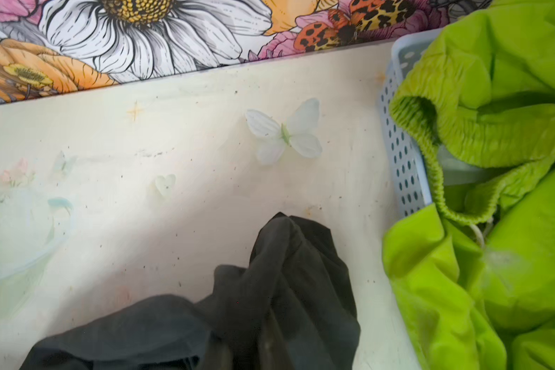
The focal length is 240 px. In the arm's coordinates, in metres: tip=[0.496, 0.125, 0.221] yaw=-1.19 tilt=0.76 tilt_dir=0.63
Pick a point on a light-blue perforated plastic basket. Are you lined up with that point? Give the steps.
Light-blue perforated plastic basket: at (402, 152)
Where the gripper would land if lowered straight down: (280, 259)
Error right in the picture ~ 0.134 m
Error up in the picture ~ 0.105 m
Picture right, in the arm's axes = (cos(yaw), sin(yaw)) = (cos(-1.19), sin(-1.19)) = (0.372, -0.928)
Picture up, in the arm's axes = (-sin(yaw), cos(yaw)) = (0.928, 0.372)
Move = error right * picture right + error up * picture up = 0.134 * (0.372, -0.928) + 0.105 * (0.928, 0.372) = (0.147, -0.085) m
New position = tip + move = (0.496, 0.125) + (0.147, -0.085) = (0.643, 0.040) m
Distance to move = sqrt(0.147**2 + (-0.085)**2) = 0.170 m
Lined up (within 0.02 m)? 0.170 >= 0.02, so no
